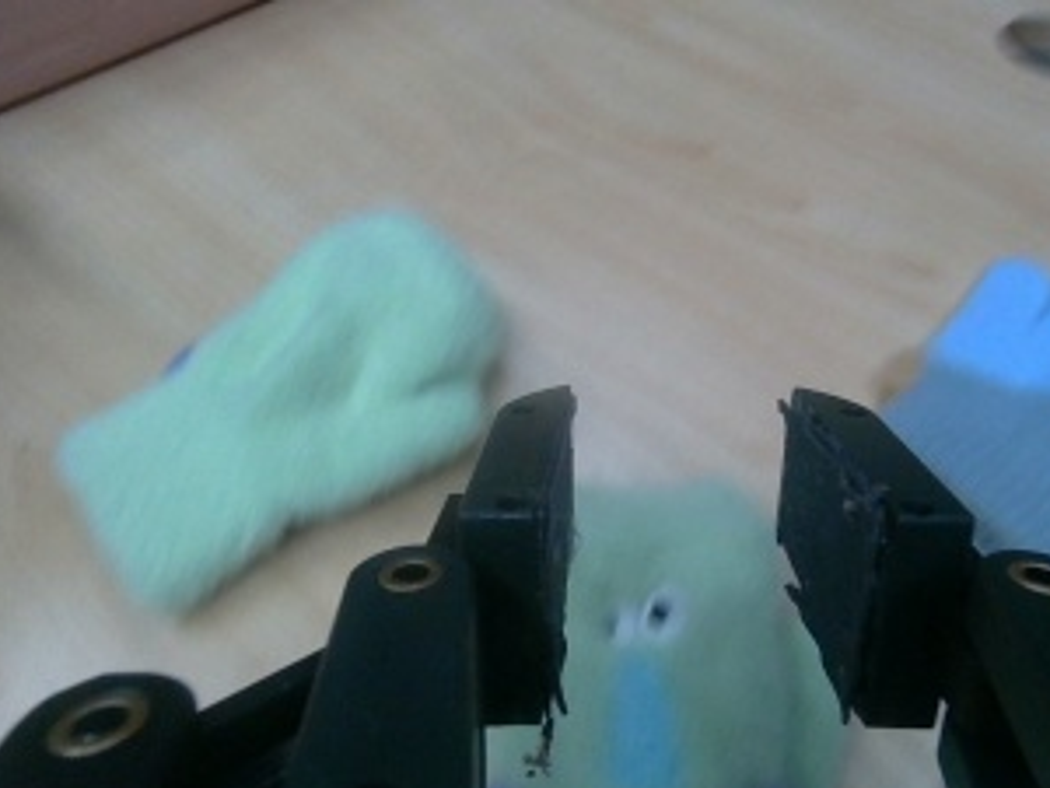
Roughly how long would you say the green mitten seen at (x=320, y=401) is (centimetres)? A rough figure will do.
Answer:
About 11 centimetres.
